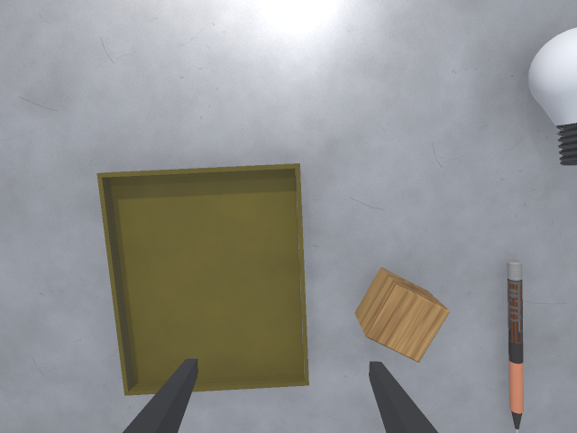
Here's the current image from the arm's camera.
Prompt: What's the length of the vector from the tray at 207,275 to the bulb at 558,88?
A. 0.45 m B. 0.25 m
Response: B. 0.25 m

Prompt: What's the length of the vector from the cube at 400,315 to the pen at 516,340?
A. 0.11 m B. 0.06 m C. 0.20 m
Response: A. 0.11 m

Prompt: What's the length of the vector from the spot at 429,152 to the spot at 222,393?
A. 0.05 m B. 0.08 m C. 0.24 m D. 0.14 m
Response: C. 0.24 m

Prompt: What's the length of the vector from the spot at 548,137 to the spot at 123,362?
A. 0.73 m B. 1.59 m C. 0.34 m D. 3.44 m
Response: C. 0.34 m

Prompt: What's the length of the vector from the spot at 231,234 to the spot at 74,106?
A. 0.14 m B. 0.20 m
Response: A. 0.14 m

Prompt: From the camera's point of view, is the bulb at 558,88 more than 0.1 m away?
A. No B. Yes
Response: B. Yes

